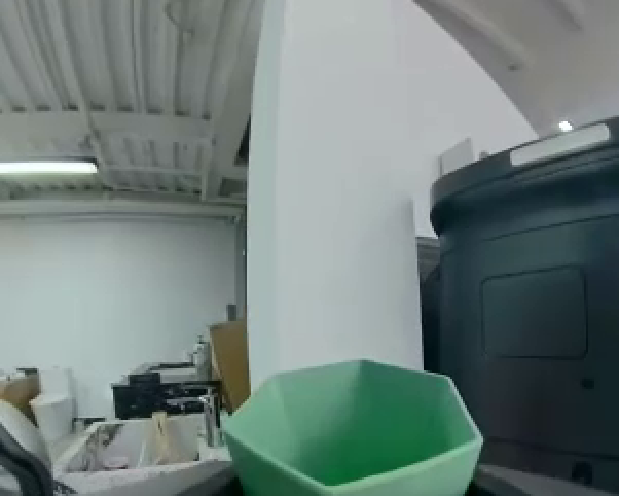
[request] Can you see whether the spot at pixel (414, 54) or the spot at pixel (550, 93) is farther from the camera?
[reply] spot at pixel (550, 93)
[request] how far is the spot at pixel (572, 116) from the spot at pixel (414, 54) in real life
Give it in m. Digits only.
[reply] 4.60
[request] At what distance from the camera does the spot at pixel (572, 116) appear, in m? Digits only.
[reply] 4.29
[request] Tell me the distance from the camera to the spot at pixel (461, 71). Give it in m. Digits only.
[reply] 2.21
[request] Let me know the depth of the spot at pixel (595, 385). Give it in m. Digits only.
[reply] 0.26
